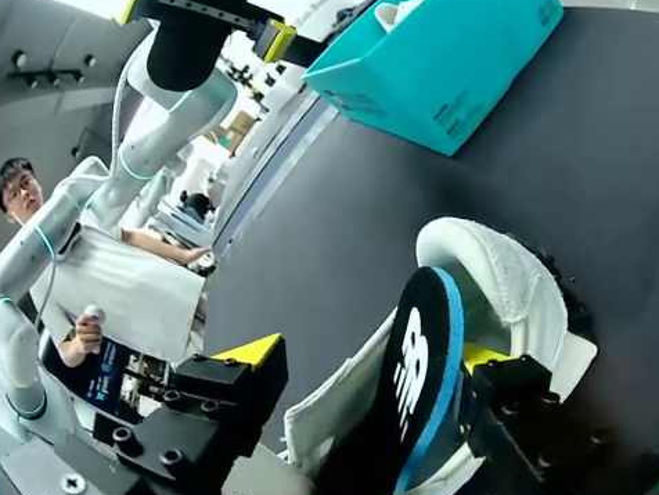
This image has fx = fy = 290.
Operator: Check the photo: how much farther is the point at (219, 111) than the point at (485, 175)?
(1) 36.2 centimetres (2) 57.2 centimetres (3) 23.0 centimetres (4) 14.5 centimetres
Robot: (4)
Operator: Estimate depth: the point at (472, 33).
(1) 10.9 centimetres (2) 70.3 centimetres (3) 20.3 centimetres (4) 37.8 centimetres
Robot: (3)
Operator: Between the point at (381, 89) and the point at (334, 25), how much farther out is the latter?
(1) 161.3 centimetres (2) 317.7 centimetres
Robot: (2)
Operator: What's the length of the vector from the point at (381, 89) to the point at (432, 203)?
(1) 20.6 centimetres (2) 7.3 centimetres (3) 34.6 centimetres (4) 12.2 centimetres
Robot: (4)
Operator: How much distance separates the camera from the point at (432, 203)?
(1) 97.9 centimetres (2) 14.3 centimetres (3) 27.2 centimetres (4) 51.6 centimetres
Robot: (3)
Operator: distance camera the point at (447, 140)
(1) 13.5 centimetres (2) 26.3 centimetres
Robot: (2)
